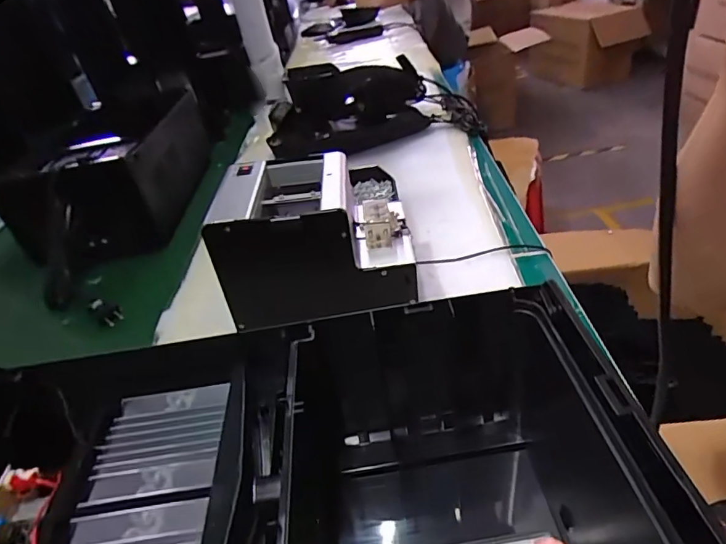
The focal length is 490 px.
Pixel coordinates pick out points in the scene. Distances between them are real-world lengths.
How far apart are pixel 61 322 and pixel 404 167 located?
20.61 inches

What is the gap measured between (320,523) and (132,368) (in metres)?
0.16

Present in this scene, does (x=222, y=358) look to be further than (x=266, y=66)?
No

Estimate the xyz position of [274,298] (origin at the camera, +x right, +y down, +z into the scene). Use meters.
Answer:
(-0.082, 0.024, 0.458)

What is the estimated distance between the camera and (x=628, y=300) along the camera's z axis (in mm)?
1002

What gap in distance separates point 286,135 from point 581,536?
718mm

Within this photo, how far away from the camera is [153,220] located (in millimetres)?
693

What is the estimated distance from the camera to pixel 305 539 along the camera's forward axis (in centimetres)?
33.1

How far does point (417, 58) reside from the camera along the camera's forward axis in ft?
4.22

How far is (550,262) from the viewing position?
0.55m

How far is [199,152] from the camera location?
931mm

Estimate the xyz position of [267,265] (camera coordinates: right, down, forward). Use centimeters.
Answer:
(-8.4, -0.6, 43.8)

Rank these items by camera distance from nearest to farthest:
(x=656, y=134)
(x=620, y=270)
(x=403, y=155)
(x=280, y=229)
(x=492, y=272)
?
(x=280, y=229), (x=492, y=272), (x=403, y=155), (x=620, y=270), (x=656, y=134)

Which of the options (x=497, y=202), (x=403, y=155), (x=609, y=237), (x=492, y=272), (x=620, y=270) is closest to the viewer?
(x=492, y=272)

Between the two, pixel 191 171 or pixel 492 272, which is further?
pixel 191 171

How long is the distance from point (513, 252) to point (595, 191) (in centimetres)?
164.1

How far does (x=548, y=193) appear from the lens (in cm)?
198.4

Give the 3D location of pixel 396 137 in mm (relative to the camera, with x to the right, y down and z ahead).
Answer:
(60, -237, 852)

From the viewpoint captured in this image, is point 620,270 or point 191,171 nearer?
point 191,171

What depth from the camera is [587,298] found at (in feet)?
3.36

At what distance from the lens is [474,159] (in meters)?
0.79

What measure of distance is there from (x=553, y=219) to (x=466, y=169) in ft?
4.18

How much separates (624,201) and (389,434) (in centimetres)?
190.0
